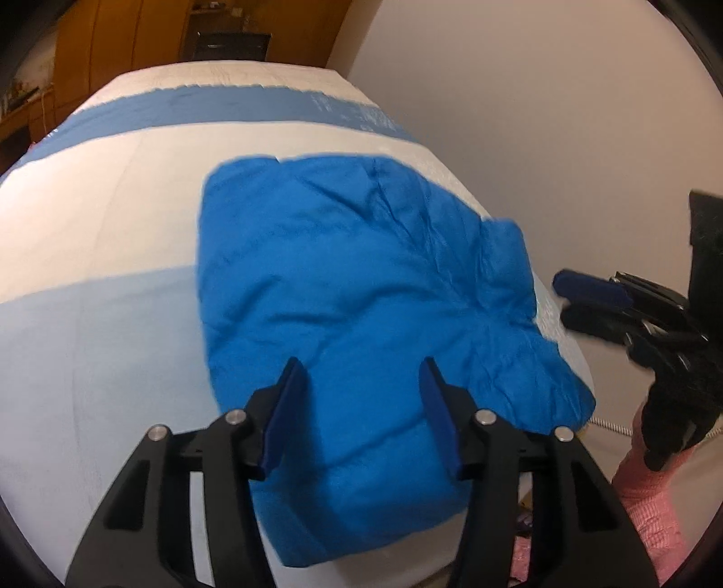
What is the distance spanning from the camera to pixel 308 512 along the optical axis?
83 mm

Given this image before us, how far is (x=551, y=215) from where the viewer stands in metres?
0.76

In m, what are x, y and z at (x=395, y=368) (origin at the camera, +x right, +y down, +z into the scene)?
(0.014, 0.030, 0.113)

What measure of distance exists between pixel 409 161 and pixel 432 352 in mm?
438

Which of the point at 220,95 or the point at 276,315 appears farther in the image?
the point at 220,95

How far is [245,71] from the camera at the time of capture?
59.6cm

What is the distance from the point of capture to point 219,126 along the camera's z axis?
340 millimetres

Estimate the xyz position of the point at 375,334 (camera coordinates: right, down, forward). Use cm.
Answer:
(0.5, 1.6, 12.0)

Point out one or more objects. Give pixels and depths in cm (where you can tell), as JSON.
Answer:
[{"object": "wall", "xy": [565, 113], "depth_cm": 59.2}, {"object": "bed", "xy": [113, 235]}, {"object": "jacket", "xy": [362, 290], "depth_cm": 12.4}]

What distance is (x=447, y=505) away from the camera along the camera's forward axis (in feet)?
0.29

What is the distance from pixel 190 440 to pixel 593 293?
18.0 cm

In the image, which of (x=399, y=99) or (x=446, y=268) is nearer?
(x=446, y=268)

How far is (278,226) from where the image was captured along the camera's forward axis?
134 mm

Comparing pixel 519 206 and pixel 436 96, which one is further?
pixel 436 96

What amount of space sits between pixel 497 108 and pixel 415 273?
1.12m

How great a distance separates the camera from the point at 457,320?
0.436 feet

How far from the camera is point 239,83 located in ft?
1.65

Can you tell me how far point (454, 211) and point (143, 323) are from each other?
0.769 ft
